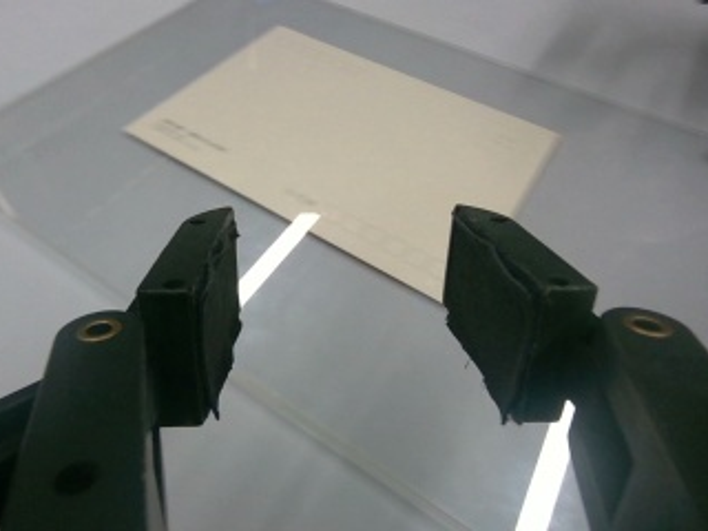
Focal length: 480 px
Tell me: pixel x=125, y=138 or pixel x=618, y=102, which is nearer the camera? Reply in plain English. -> From the camera's viewpoint, the closer of pixel x=125, y=138 and pixel x=618, y=102 is pixel x=125, y=138.
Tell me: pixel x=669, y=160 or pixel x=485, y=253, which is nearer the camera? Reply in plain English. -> From the camera's viewpoint, the closer of pixel x=669, y=160 and pixel x=485, y=253 is pixel x=485, y=253.
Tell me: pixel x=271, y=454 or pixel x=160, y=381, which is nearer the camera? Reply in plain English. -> From the camera's viewpoint, the closer of pixel x=271, y=454 and pixel x=160, y=381 is pixel x=160, y=381.
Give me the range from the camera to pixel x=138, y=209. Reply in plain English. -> The picture puts pixel x=138, y=209 at a depth of 20.4 cm.
